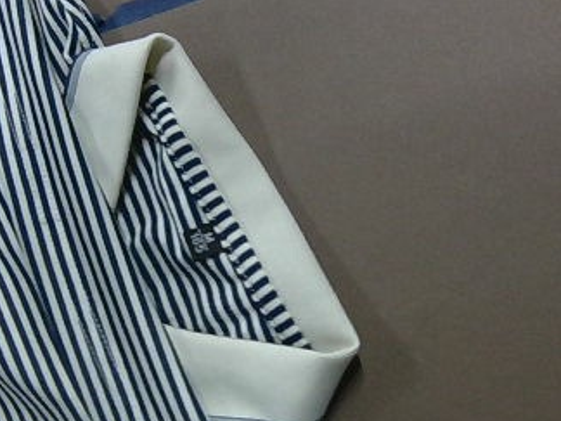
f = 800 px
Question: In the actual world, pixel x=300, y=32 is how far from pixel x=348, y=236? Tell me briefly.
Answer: Taking depth into account, pixel x=300, y=32 and pixel x=348, y=236 are 9.0 cm apart.

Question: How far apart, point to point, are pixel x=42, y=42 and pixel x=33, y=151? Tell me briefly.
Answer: The estimated distance from pixel x=33, y=151 to pixel x=42, y=42 is 5.0 cm.

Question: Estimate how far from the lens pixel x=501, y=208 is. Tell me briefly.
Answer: Pixel x=501, y=208 has a depth from the camera of 32.2 cm.

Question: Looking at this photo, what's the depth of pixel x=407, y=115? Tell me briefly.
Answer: The distance from the camera to pixel x=407, y=115 is 33.3 cm.

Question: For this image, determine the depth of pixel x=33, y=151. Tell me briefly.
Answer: Looking through the camera, pixel x=33, y=151 is about 34.8 cm away.

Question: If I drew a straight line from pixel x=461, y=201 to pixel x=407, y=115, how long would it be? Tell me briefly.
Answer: From pixel x=461, y=201 to pixel x=407, y=115 it is 4.2 cm.

